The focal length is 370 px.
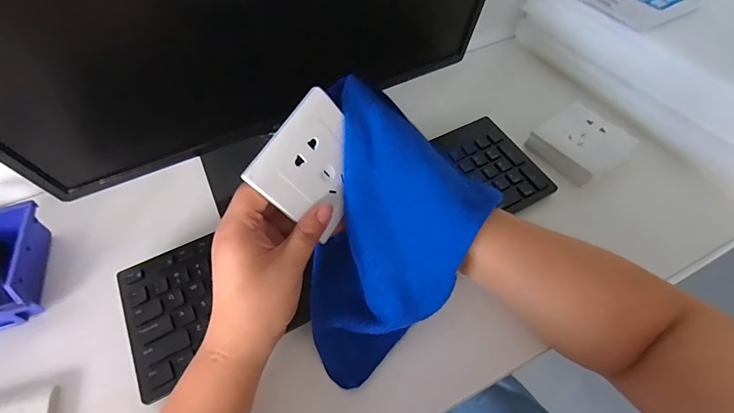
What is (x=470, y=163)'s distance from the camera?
42.9cm

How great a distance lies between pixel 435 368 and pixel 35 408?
1.115ft

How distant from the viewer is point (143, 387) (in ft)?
0.99

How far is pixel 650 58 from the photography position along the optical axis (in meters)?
0.42

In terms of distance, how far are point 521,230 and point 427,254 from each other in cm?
8.2

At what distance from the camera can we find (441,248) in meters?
0.29

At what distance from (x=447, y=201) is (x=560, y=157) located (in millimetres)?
224

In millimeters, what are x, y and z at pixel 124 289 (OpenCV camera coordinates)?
(-224, 77, 344)

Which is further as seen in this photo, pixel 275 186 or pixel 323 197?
pixel 323 197

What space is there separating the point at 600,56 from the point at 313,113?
16.16 inches

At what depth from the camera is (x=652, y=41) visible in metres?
0.41

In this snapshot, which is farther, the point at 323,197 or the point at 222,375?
the point at 323,197

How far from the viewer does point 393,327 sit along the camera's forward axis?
310 millimetres

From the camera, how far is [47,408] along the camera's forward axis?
0.30 m

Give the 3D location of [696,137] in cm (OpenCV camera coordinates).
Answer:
(38.4, -8.0, 43.4)

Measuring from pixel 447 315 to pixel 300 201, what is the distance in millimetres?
194

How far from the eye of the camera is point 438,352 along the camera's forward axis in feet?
1.20

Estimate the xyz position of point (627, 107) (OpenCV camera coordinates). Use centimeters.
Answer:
(33.8, -12.8, 48.3)

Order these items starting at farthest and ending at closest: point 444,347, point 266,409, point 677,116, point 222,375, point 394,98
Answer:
point 394,98, point 677,116, point 444,347, point 266,409, point 222,375

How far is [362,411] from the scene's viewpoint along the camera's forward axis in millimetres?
347

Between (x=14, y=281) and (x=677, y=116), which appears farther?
(x=677, y=116)

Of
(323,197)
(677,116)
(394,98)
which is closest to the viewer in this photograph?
(323,197)

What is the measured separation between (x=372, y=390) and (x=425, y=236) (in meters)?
0.17
